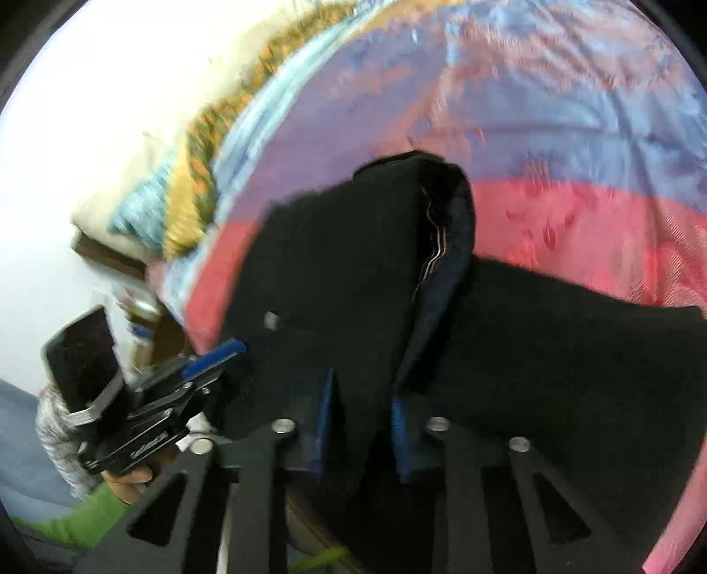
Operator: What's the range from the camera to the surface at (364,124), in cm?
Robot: ~30.0cm.
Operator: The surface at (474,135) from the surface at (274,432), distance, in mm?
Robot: ~250mm.
